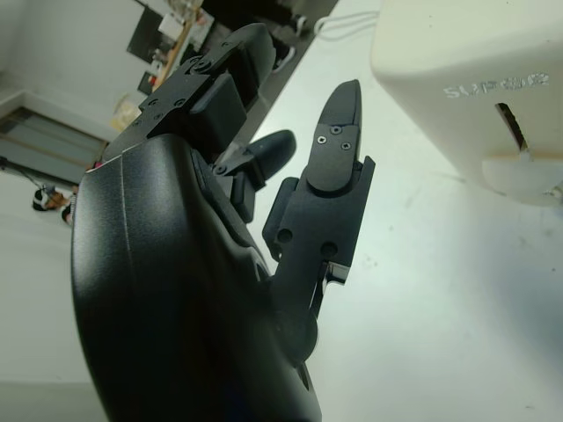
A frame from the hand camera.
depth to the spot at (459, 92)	4.3 inches
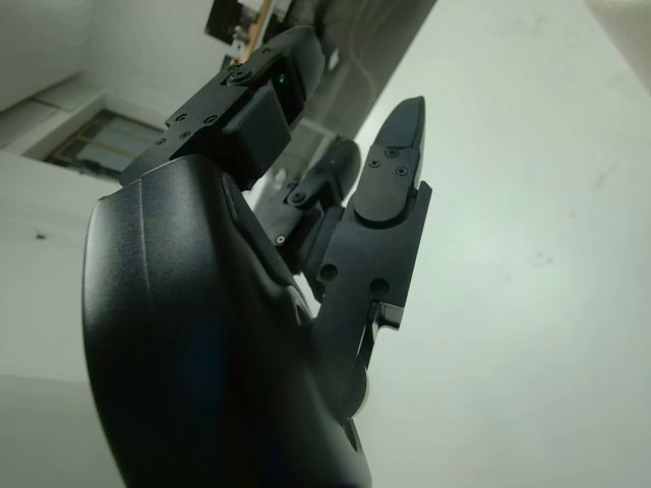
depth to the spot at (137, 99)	137.4 inches
